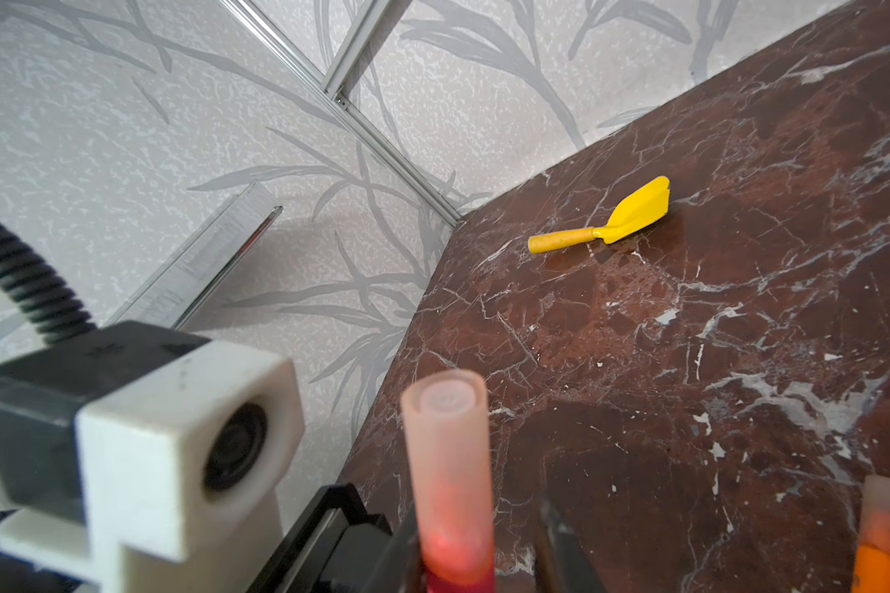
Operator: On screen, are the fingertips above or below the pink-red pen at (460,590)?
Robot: above
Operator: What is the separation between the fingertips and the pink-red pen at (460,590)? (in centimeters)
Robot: 2.5 centimetres
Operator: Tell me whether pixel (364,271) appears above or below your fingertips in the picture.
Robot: above
